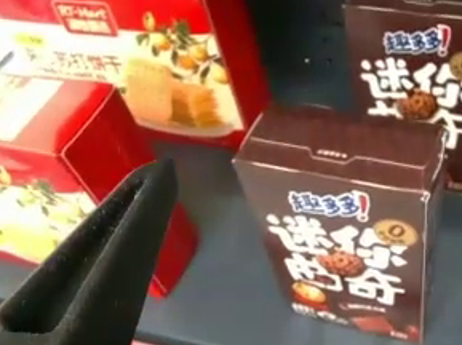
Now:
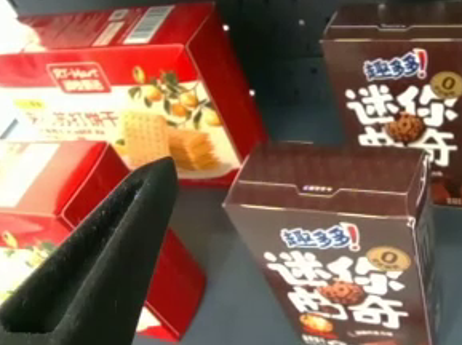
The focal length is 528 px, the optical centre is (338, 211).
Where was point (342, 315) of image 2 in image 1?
[337, 286]
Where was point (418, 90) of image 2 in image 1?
[436, 68]
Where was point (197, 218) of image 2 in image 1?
[192, 176]
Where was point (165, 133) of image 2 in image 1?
[169, 85]
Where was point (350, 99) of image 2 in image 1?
[365, 70]
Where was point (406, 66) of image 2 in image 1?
[428, 41]
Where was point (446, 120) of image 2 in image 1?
[460, 102]
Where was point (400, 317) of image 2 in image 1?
[396, 293]
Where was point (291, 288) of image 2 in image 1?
[289, 254]
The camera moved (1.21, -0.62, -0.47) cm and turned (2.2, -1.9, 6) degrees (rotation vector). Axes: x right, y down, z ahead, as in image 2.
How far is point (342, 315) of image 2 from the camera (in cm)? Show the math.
Same point in image 1: (337, 286)
Lens distortion: small
With the camera's turn undone = (337, 286) rotated by (-2.2, 1.9, -6) degrees = (364, 306)
Parallax in x = 364 - 342 = 22 px
Pixels from centre = 364 - 338 = 26 px
Depth = (focal length * move right - pixels from centre * move ahead) / parallax = (528 * 1.21 - 26 * (-0.47)) / 22 = (638.88 - (-12.22)) / 22 = 651.1 / 22 = 29.6 cm
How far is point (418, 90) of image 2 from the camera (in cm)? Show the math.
Same point in image 1: (436, 68)
Lens distortion: small
With the camera's turn undone = (436, 68) rotated by (-2.2, 1.9, -6) degrees = (439, 78)
Parallax in x = 439 - 418 = 21 px
Pixels from centre = 439 - 338 = 101 px
Depth = (focal length * move right - pixels from centre * move ahead) / parallax = (528 * 1.21 - 101 * (-0.47)) / 21 = (638.88 - (-47.47)) / 21 = 686.35 / 21 = 32.7 cm
